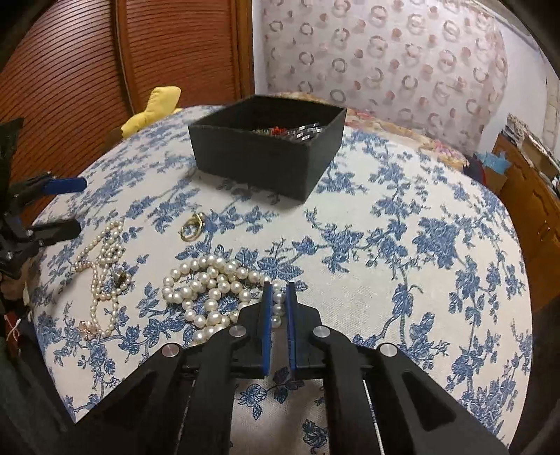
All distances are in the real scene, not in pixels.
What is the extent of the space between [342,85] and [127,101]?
69.72 inches

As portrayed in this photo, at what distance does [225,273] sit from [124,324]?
8.7 centimetres

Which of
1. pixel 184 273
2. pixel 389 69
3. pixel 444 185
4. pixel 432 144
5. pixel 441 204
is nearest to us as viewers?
pixel 184 273

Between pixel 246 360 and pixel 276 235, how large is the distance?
10.8cm

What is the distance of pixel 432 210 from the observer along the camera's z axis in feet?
0.60

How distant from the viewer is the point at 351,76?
147.2 cm

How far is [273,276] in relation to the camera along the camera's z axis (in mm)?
141

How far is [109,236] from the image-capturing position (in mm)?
166

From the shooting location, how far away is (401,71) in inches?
47.21

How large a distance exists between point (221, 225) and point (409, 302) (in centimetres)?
15.4

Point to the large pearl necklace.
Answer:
(209, 291)

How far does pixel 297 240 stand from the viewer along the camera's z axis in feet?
0.53

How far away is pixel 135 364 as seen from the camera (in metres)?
0.10

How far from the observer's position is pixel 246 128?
0.868 ft

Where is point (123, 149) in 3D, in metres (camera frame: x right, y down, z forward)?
(-0.289, -0.161, 0.299)

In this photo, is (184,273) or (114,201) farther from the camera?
(114,201)

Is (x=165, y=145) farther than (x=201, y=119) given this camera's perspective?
Yes

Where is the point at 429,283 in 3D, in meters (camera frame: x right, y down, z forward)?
(0.114, 0.036, 0.132)
